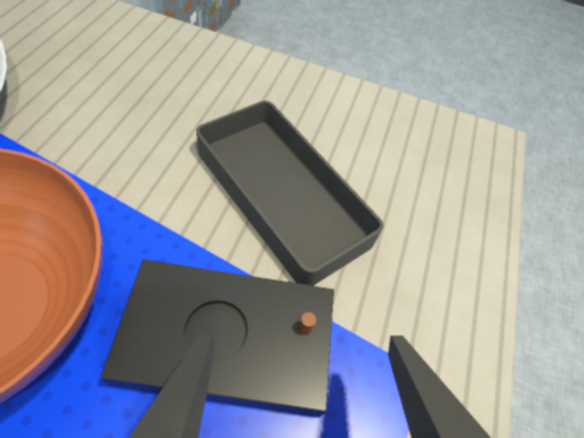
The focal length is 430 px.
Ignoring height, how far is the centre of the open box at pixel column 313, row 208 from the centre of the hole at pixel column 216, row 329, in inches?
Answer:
About 4.3 in
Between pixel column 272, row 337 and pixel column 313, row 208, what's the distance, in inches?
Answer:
About 3.9 in
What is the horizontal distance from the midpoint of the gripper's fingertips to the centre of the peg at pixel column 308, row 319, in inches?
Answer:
About 0.9 in
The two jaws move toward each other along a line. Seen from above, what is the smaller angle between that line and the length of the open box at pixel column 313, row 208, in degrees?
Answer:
About 54°
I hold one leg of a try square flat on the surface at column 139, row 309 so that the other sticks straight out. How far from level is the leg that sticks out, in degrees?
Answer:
About 90°
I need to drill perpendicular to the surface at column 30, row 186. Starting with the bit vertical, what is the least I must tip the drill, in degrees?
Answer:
About 60°
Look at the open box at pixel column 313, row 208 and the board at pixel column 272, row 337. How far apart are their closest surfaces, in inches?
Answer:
About 0.2 in
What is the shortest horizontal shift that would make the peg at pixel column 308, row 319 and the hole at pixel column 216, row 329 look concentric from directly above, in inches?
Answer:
About 1.8 in
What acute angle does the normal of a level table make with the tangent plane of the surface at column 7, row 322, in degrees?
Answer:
About 90°
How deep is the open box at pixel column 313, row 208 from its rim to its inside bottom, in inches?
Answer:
About 0.8 in
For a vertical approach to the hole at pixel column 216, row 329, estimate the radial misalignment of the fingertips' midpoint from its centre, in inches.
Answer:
About 1.7 in
